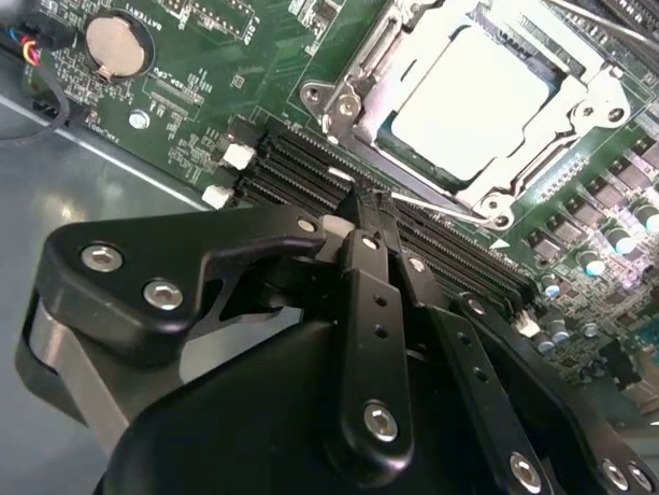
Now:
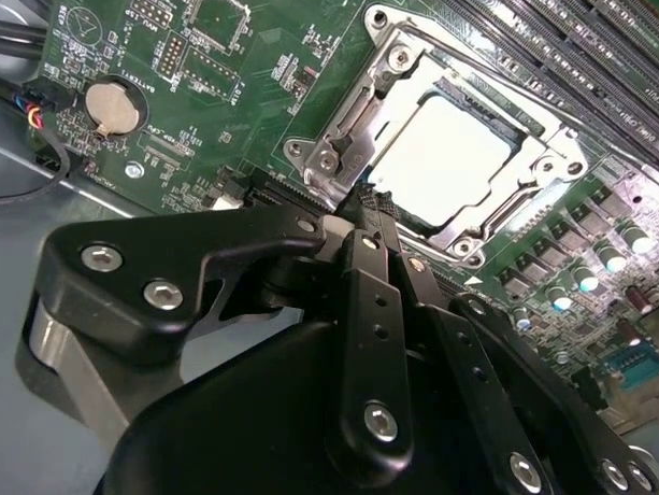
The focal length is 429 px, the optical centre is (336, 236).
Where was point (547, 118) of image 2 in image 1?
[589, 57]
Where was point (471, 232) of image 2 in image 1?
[500, 189]
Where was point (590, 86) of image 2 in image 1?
[639, 18]
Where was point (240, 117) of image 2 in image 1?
[253, 58]
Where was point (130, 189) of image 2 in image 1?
[135, 143]
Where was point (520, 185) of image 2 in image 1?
[556, 134]
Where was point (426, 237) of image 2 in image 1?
[452, 193]
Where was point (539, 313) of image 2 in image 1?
[568, 280]
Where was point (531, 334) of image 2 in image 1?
[559, 303]
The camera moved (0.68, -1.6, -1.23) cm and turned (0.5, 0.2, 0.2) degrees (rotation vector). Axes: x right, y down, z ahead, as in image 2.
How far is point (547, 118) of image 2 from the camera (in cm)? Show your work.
Match in image 1: (589, 57)
Lens distortion: small
With the camera's turn undone = (589, 57) rotated by (-0.5, -0.2, -0.2) degrees = (585, 61)
Disparity in y = 61 - 118 = -57 px
Pixels from centre = 61 - 236 = -175 px
Depth = (focal length * move down - pixels from centre * move ahead) / disparity = (429 * (-1.6) - (-175) * (-1.23)) / (-57) = (-686.4 - 215.25) / (-57) = -901.65 / (-57) = 15.8 cm
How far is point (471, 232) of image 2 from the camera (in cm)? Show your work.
Match in image 1: (500, 189)
Lens distortion: small
With the camera's turn undone = (500, 189) rotated by (-0.5, -0.2, -0.2) degrees = (498, 192)
Disparity in y = 192 - 232 = -40 px
Pixels from centre = 192 - 236 = -44 px
Depth = (focal length * move down - pixels from centre * move ahead) / disparity = (429 * (-1.6) - (-44) * (-1.23)) / (-40) = (-686.4 - 54.12) / (-40) = -740.52 / (-40) = 18.5 cm
